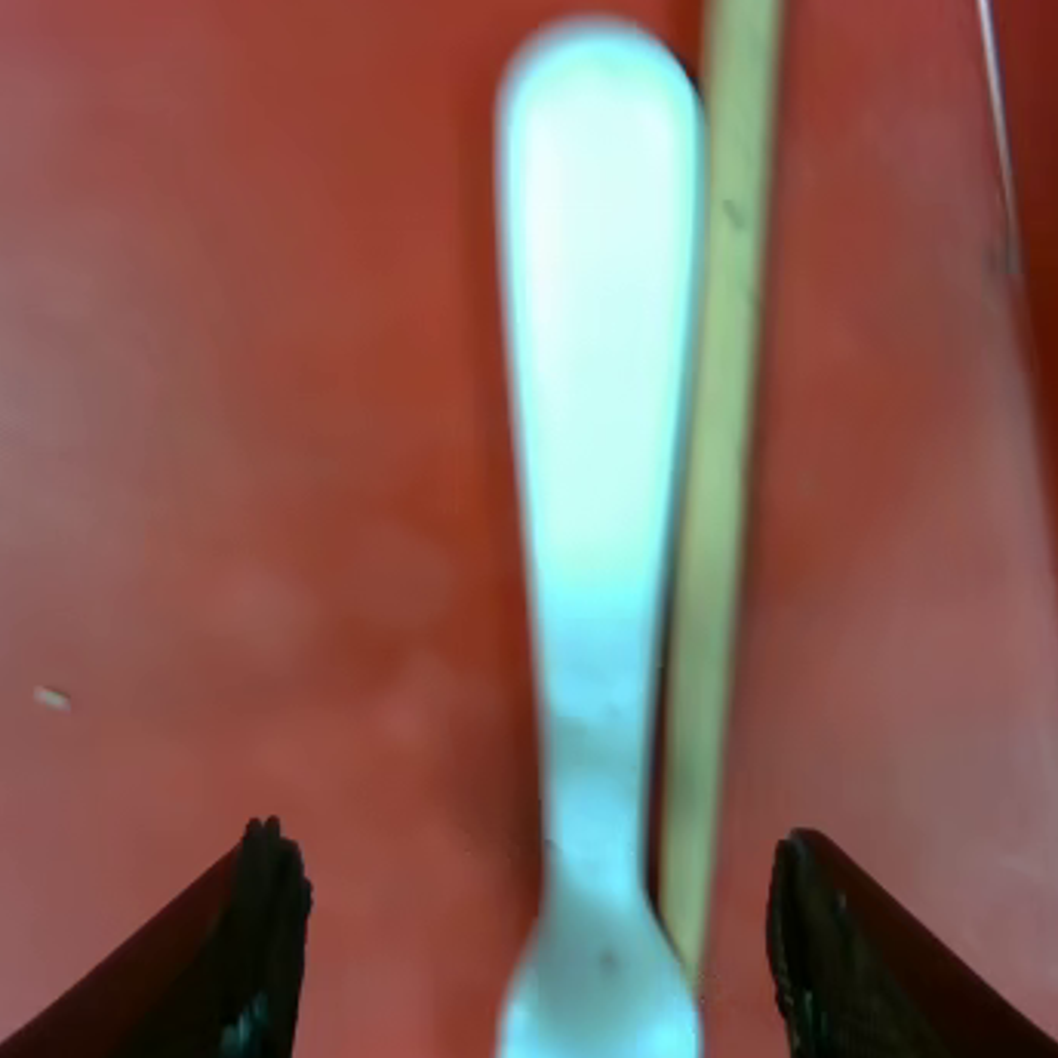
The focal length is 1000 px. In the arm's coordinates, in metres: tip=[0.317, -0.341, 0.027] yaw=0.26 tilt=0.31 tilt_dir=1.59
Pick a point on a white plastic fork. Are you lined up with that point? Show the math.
White plastic fork: pixel (595, 595)
Spot straight below the gripper: (513, 754)
Error right in the picture: about 0.009 m
Error up in the picture: about 0.022 m
Picture right, in the arm's axes = (cos(yaw), sin(yaw)) = (cos(0.26), sin(0.26)) = (0.966, 0.257)
Picture up, in the arm's axes = (-sin(yaw), cos(yaw)) = (-0.257, 0.966)
Move = error right * picture right + error up * picture up = 0.009 * (0.966, 0.257) + 0.022 * (-0.257, 0.966) = (0.003, 0.024) m
New position = tip + move = (0.317, -0.341) + (0.003, 0.024) = (0.320, -0.317) m
Length of the move = sqrt(0.003^2 + 0.024^2) = 0.024 m
Lined up (within 0.02 m)? 0.024 >= 0.02, so no
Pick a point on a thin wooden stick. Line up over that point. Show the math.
Thin wooden stick: pixel (718, 505)
Spot straight below the gripper: (513, 754)
Error right in the picture: about 0.024 m
Error up in the picture: about 0.033 m
Picture right, in the arm's axes = (cos(yaw), sin(yaw)) = (cos(0.26), sin(0.26)) = (0.966, 0.257)
Picture up, in the arm's axes = (-sin(yaw), cos(yaw)) = (-0.257, 0.966)
Move = error right * picture right + error up * picture up = 0.024 * (0.966, 0.257) + 0.033 * (-0.257, 0.966) = (0.015, 0.038) m
New position = tip + move = (0.317, -0.341) + (0.015, 0.038) = (0.332, -0.303) m
Length of the move = sqrt(0.015^2 + 0.038^2) = 0.041 m
Lined up before moving (within 0.02 m)? 0.041 >= 0.02, so no
